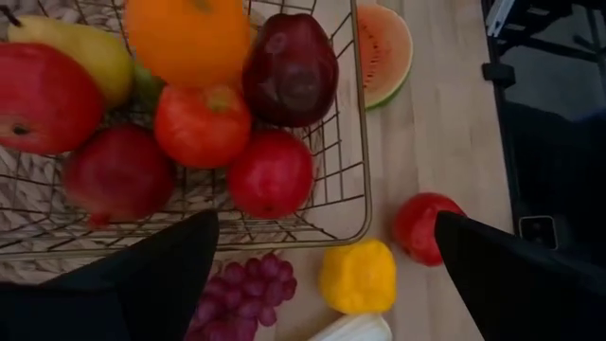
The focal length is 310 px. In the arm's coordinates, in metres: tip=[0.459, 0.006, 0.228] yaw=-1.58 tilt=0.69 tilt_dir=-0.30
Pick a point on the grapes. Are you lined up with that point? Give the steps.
Grapes: at (248, 288)
Where the gripper would land if lowered straight down: (284, 246)
Gap right in the picture ~ -0.019 m
Gap up in the picture ~ -0.030 m
Picture right, in the arm's axes = (cos(yaw), sin(yaw)) = (cos(-1.58), sin(-1.58)) = (-0.009, -1.000)
Picture up, in the arm's axes = (-sin(yaw), cos(yaw)) = (1.000, -0.009)
Move = gap right * picture right + gap up * picture up = -0.019 * (-0.009, -1.000) + (-0.030) * (1.000, -0.009) = (-0.030, 0.019) m
New position = tip + move = (0.459, 0.006) + (-0.030, 0.019) = (0.429, 0.025) m
Length of the move = sqrt((-0.030)**2 + 0.019**2) = 0.036 m
Lined up (within 0.02 m)? 0.036 >= 0.02, so no
